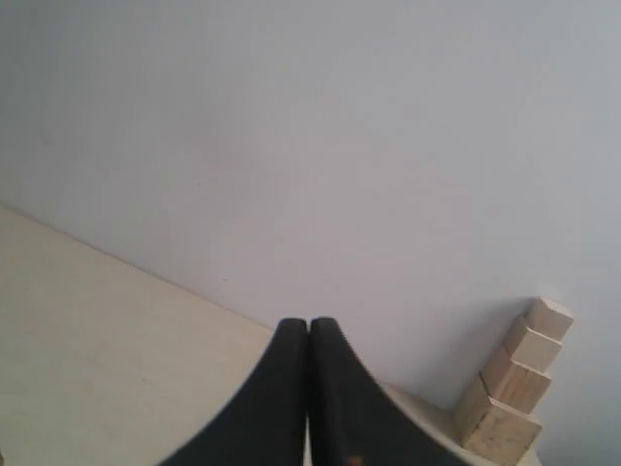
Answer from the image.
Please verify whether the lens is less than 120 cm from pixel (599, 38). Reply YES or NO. YES
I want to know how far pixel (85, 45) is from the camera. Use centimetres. 67
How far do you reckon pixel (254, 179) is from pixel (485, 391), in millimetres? 427
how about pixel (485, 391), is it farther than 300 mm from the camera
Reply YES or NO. YES
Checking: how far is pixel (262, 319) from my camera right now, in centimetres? 75
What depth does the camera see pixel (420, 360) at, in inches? 29
